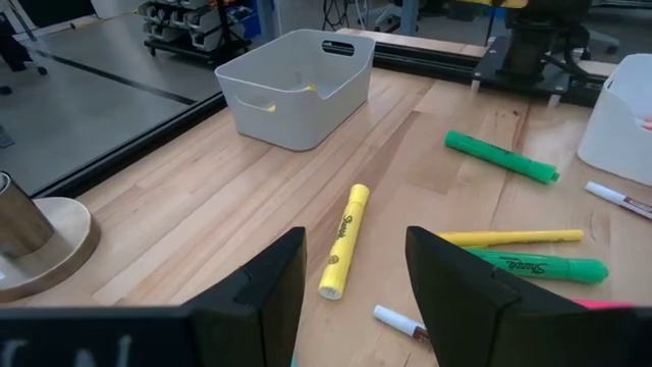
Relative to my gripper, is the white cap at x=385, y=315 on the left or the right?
Right
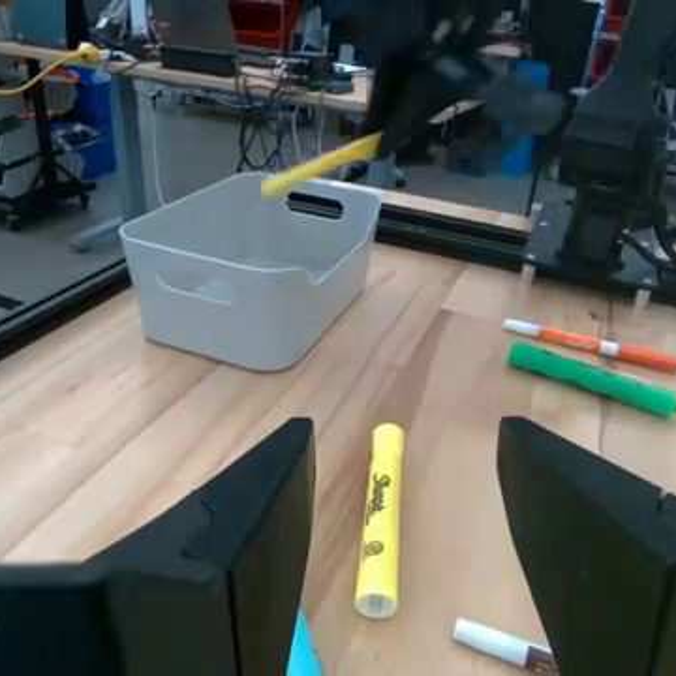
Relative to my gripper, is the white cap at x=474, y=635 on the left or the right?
Right
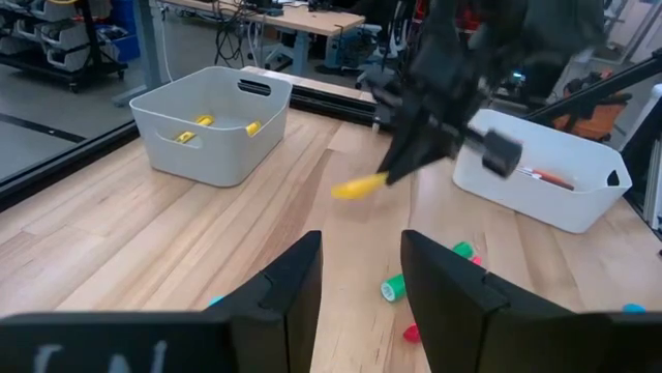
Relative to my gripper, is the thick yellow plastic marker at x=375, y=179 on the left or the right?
Right
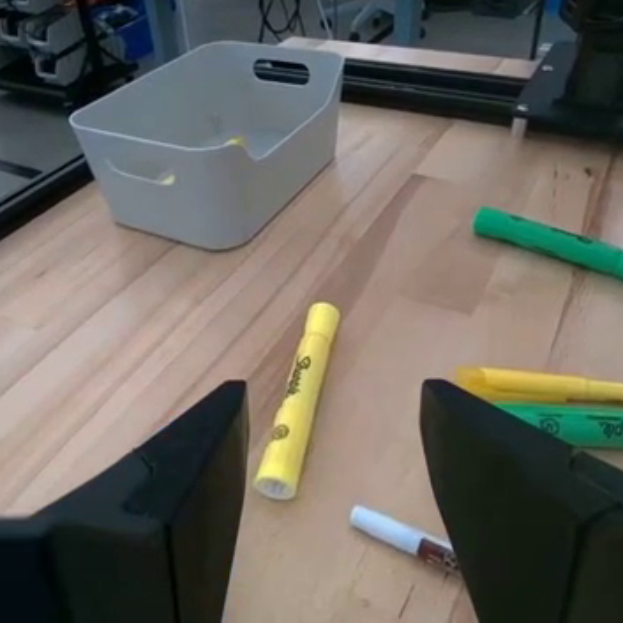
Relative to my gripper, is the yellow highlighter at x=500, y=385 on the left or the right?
Right
